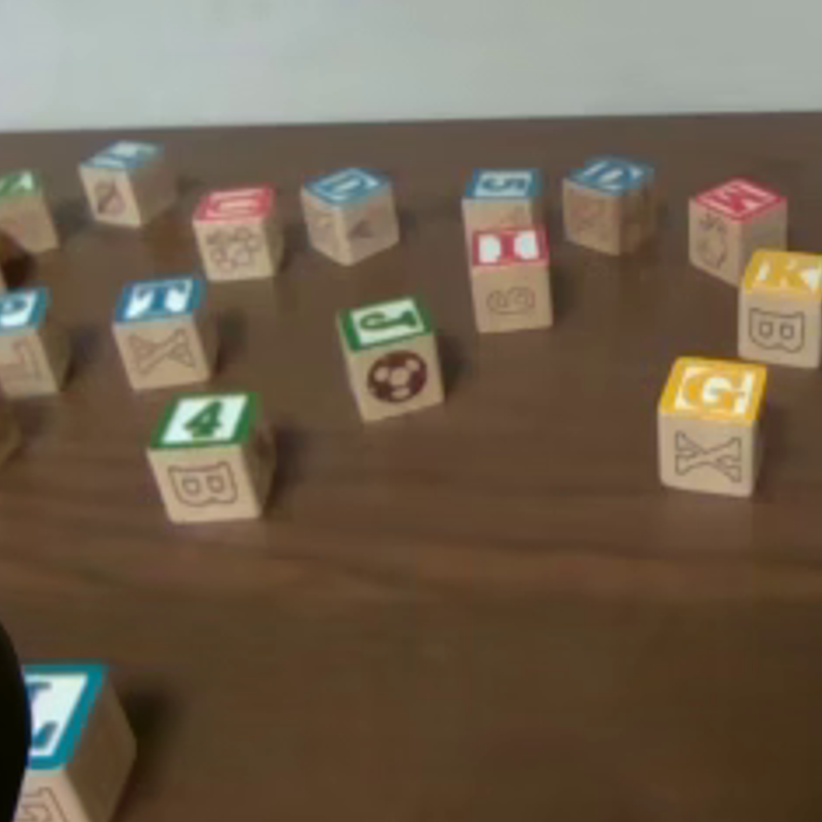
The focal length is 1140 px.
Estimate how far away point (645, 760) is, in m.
0.276
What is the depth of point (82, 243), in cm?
53.3
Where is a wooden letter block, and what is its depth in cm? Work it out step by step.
Location: (711, 397)
Edges: (706, 490), (714, 360)
Apparent span = √((714 - 706)² + (490 - 360)²) = 130 px
Actual span ≈ 4.0 cm
Depth = focal length · actual span / apparent span = 1140 · 4.0 / 130 = 35.1 cm
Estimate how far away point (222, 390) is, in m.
0.423
